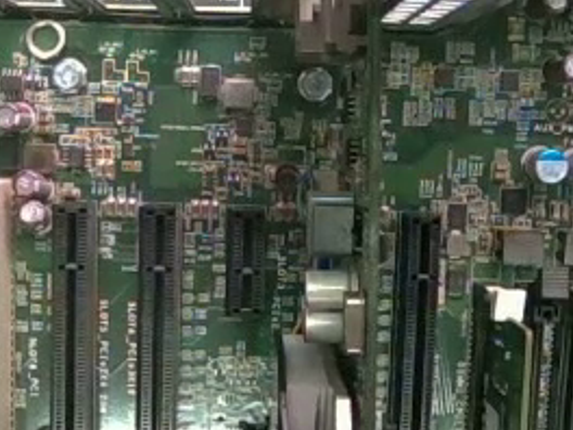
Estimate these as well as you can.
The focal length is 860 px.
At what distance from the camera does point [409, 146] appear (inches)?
8.1 inches.
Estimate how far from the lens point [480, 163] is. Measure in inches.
8.2 inches.
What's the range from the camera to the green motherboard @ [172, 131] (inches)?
8.0 inches.
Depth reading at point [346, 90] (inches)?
8.1 inches.
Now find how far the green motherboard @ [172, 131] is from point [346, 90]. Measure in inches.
1.7 inches.
